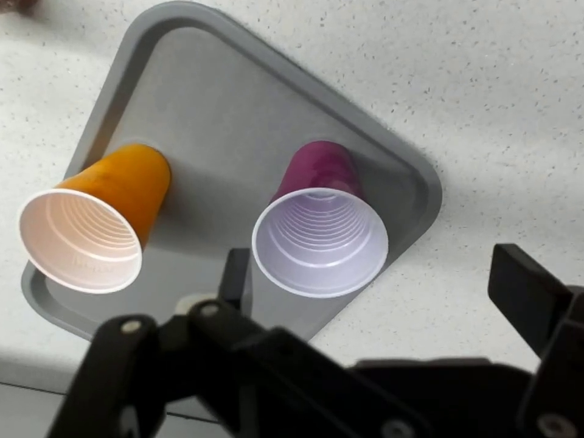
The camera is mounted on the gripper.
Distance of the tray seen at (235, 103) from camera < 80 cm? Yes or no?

yes

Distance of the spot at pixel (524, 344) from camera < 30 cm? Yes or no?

no

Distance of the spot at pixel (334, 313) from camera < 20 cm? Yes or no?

no

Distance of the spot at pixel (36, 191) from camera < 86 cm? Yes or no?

yes

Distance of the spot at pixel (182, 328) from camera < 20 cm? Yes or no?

yes

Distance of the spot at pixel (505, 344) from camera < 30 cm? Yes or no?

no

